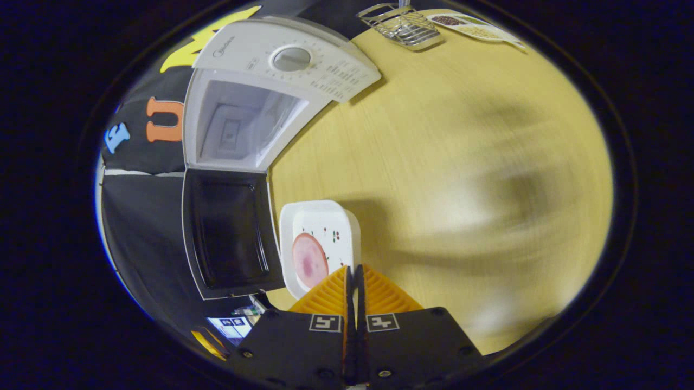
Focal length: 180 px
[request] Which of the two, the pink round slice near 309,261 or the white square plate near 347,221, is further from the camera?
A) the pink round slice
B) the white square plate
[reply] A
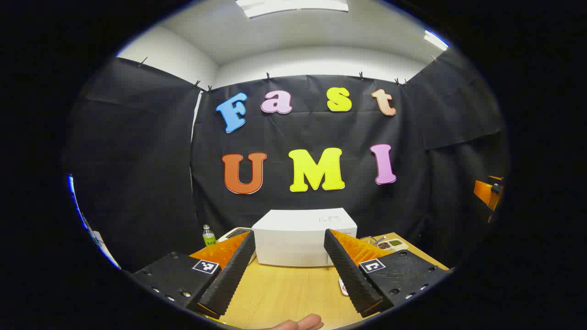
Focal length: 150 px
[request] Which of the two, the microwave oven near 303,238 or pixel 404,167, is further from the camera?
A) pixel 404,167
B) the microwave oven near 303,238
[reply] A
